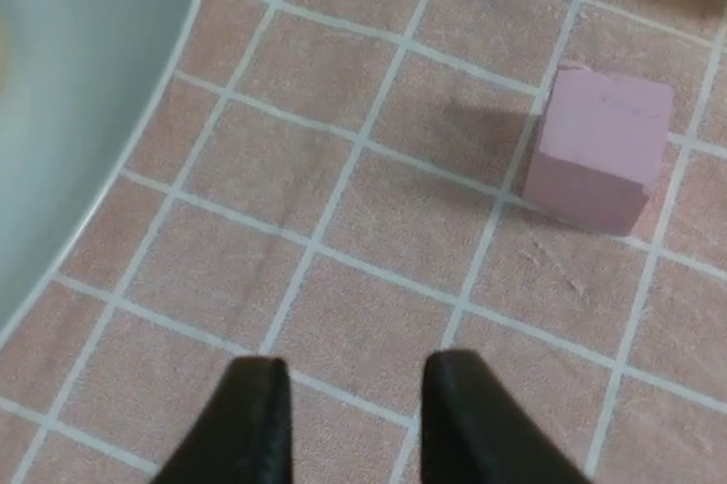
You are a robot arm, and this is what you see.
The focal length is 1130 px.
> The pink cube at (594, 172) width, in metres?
0.035 m
